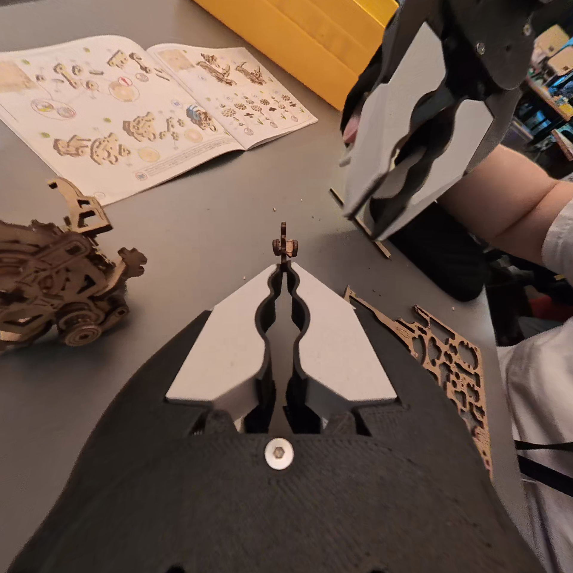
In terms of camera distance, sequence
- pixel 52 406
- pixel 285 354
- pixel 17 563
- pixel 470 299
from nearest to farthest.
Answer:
pixel 17 563 → pixel 52 406 → pixel 285 354 → pixel 470 299

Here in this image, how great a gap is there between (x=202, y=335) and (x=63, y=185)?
119mm

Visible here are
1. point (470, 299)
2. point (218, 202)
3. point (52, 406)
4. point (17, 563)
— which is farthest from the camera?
point (470, 299)

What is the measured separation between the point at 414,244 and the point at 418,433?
26.8cm

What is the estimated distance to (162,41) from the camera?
26.4 cm

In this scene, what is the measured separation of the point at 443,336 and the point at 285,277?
7.58 inches

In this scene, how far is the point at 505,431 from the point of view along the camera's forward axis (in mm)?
237

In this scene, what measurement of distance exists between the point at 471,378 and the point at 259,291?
0.268 metres

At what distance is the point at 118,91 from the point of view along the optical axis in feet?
0.657

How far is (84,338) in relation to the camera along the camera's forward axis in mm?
108

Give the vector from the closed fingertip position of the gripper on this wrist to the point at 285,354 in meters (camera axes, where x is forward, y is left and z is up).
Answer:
(0.022, 0.000, -0.064)

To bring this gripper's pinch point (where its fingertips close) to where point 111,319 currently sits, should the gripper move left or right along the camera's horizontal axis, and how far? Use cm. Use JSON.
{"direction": "left", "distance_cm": 9.3}

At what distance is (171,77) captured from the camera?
0.782ft

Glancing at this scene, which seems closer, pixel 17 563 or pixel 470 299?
pixel 17 563

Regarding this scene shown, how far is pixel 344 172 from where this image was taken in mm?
313

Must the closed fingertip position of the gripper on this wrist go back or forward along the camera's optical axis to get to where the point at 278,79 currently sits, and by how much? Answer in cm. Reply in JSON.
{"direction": "forward", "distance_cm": 18.7}

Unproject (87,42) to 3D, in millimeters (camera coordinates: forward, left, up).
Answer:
(204, 169, 207)

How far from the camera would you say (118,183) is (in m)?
0.175

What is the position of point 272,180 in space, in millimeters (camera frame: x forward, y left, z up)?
(248, 15, 110)

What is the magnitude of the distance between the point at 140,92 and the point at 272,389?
0.268 m

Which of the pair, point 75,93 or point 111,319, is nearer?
point 111,319

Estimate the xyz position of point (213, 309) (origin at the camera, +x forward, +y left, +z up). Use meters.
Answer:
(0.097, 0.030, -0.009)

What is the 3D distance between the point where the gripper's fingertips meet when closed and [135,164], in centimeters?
14.4

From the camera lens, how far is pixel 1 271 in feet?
0.271

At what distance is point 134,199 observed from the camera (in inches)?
6.92

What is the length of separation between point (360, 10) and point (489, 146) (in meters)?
0.279

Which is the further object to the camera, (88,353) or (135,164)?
(135,164)
